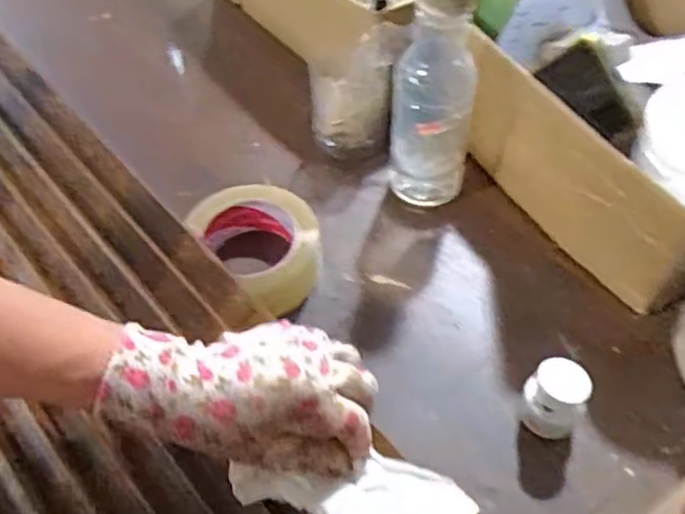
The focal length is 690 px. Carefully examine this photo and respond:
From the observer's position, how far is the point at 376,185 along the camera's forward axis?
64.1 cm

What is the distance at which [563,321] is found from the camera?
55.4cm

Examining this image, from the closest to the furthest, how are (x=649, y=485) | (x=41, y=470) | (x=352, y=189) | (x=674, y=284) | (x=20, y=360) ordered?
(x=20, y=360)
(x=41, y=470)
(x=649, y=485)
(x=674, y=284)
(x=352, y=189)

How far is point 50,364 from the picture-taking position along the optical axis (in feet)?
1.221

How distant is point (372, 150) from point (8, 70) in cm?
36.0

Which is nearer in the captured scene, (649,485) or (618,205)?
(649,485)

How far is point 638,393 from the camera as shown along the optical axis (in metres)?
0.518

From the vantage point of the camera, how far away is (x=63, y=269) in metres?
0.523

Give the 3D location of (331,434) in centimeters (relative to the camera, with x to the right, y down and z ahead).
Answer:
(-0.6, 9.9, 38.8)

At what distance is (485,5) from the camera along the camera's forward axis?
2.058 ft

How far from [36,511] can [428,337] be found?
0.966ft

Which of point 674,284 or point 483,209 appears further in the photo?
point 483,209

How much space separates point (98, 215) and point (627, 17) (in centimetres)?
60.9

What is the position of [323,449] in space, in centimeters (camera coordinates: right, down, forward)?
(-1.1, 11.1, 40.1)

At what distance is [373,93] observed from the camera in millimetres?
608

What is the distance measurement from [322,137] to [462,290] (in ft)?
0.658

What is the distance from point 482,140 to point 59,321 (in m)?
0.407

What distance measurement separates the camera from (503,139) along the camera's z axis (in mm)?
619

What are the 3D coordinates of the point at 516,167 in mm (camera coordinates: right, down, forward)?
(157, -81, 619)

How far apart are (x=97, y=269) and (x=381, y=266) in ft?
0.741

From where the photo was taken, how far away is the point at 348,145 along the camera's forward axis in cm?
65.7

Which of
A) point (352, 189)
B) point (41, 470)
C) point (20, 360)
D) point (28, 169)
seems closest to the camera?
point (20, 360)

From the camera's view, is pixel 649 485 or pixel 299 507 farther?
pixel 649 485
